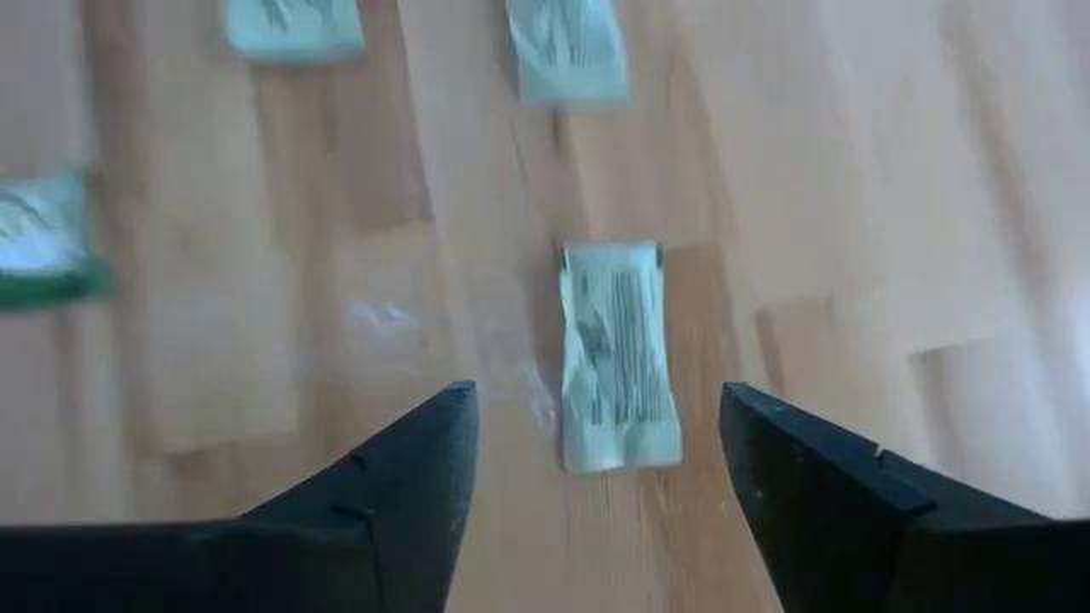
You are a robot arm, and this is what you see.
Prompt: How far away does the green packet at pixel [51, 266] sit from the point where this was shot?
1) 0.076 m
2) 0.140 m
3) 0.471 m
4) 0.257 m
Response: 2

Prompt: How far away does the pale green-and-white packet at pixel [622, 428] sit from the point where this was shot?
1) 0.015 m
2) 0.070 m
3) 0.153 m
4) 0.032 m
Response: 3

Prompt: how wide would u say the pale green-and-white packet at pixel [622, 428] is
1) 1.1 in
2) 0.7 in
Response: 1

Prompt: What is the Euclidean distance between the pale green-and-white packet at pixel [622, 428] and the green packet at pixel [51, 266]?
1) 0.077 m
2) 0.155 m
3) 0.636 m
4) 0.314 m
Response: 2

